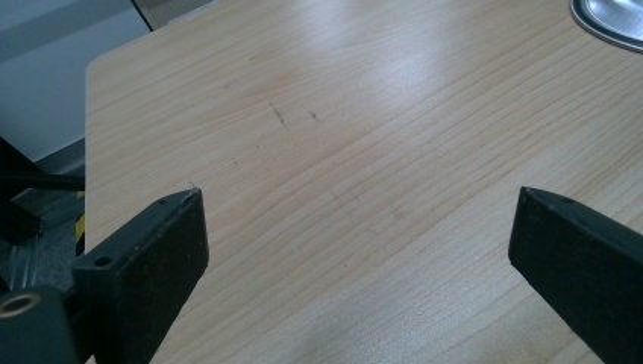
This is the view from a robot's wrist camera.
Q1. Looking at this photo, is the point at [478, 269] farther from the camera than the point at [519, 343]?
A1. Yes

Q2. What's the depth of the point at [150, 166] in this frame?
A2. ~24.4 centimeters

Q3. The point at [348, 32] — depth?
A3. ~30.0 centimeters

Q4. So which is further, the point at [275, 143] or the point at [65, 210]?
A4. The point at [65, 210]

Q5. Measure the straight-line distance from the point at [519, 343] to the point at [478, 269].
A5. ~3.2 centimeters

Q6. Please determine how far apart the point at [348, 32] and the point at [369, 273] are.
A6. ~23.1 centimeters

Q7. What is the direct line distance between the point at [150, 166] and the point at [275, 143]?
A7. ~9.8 centimeters

